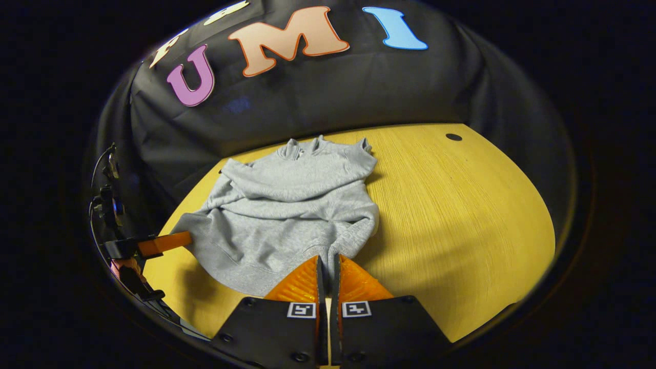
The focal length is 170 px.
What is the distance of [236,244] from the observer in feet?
0.811

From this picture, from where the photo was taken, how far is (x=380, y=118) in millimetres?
497

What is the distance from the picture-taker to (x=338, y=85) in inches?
17.02

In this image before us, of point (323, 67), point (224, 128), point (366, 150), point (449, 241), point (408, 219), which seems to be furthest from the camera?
point (224, 128)

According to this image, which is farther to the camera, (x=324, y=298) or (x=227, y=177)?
(x=227, y=177)

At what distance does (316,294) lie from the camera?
7.9 cm

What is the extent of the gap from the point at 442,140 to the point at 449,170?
6.40 inches

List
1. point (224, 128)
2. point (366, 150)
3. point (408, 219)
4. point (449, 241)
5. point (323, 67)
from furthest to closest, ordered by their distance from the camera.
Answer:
1. point (224, 128)
2. point (323, 67)
3. point (366, 150)
4. point (408, 219)
5. point (449, 241)

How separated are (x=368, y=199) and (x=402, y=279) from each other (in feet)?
0.485

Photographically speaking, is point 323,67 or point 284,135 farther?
point 284,135

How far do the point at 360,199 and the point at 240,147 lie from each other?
0.593 m

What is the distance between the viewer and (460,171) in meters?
0.269

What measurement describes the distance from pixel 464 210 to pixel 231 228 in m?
0.432

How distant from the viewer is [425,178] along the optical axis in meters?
0.286

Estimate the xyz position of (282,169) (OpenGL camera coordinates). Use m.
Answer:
(-0.115, 0.054, -0.392)

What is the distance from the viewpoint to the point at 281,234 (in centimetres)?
24.7

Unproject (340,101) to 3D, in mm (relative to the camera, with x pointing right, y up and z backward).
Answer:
(37, 326, -474)

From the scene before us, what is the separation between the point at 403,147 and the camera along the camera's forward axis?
15.24 inches

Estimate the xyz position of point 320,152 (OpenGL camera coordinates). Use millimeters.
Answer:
(-23, 107, -418)

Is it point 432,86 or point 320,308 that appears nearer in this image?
point 320,308

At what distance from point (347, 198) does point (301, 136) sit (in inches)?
16.55

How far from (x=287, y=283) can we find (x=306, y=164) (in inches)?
12.77

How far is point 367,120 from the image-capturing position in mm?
510
